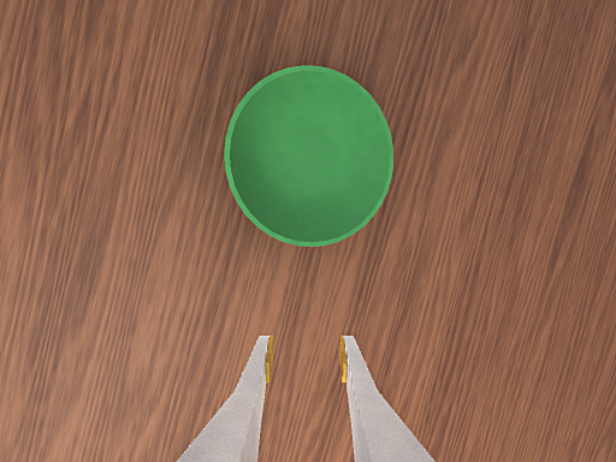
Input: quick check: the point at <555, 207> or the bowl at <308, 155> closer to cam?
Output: the bowl at <308, 155>
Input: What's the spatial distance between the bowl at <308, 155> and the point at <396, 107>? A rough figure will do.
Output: 0.08 m
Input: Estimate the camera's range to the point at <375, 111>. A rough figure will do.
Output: 0.22 m
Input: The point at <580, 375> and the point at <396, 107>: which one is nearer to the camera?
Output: the point at <396, 107>
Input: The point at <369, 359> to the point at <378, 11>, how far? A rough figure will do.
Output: 0.25 m
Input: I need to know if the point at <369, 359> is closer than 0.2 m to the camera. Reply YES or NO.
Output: NO
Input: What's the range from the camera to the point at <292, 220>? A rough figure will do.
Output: 0.23 m
